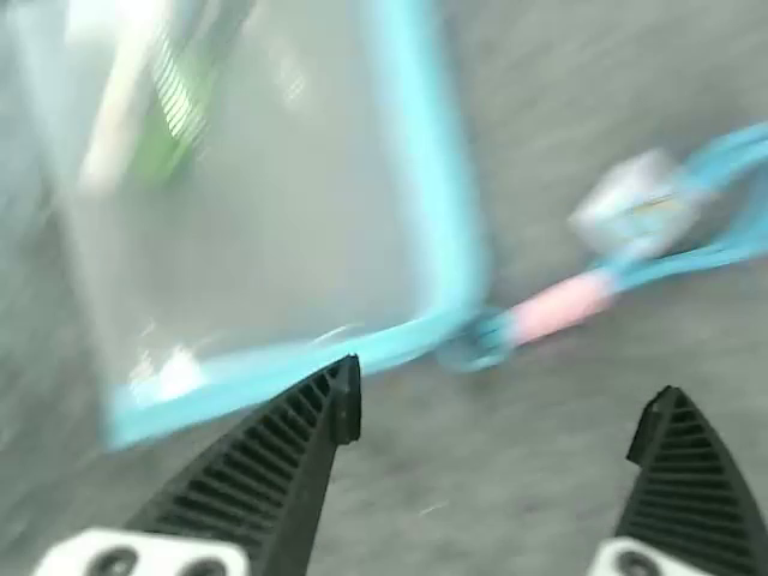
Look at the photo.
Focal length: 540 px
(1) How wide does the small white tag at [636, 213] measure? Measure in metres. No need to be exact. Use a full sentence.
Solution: The true width of the small white tag at [636, 213] is 0.04 m.
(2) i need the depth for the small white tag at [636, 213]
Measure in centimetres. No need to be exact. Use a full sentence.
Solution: From where the picture was taken, the small white tag at [636, 213] is about 21 cm away.
